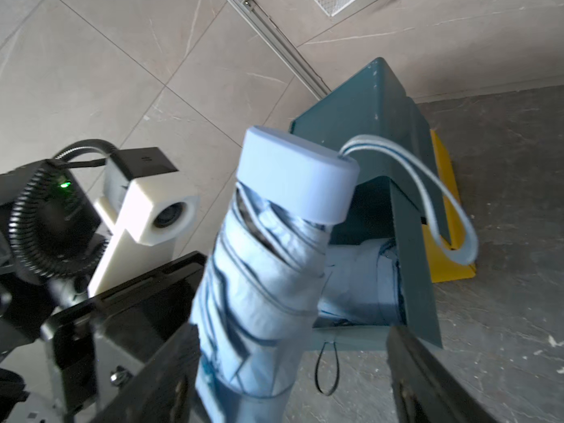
how far the drawer at column 415, row 273 from gripper fingers
Give it in centimetres. Tell me briefly.
Answer:
Around 16.6 centimetres, I'd say.
